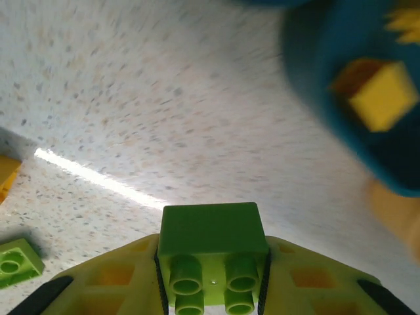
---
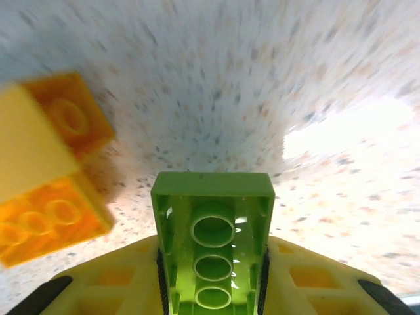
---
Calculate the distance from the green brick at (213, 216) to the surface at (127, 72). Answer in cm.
6.7cm

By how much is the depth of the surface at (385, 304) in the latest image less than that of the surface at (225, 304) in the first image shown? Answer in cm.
3.3cm

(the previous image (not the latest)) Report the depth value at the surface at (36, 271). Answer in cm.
18.9cm

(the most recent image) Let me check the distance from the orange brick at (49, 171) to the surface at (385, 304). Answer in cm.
10.0cm

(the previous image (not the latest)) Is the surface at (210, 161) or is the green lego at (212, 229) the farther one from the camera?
the surface at (210, 161)

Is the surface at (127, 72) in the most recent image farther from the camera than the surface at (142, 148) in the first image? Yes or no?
no

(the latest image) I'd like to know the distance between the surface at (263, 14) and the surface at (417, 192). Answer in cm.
10.1cm

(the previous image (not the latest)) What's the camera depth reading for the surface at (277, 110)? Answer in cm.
19.4cm

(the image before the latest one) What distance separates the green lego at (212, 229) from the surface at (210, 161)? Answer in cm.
11.8cm

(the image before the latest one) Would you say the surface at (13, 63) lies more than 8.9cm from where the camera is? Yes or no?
yes

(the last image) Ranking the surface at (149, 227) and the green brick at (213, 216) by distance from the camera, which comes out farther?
the surface at (149, 227)

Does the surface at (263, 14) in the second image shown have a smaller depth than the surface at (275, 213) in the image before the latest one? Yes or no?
yes

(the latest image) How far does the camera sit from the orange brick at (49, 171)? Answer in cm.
8.5cm

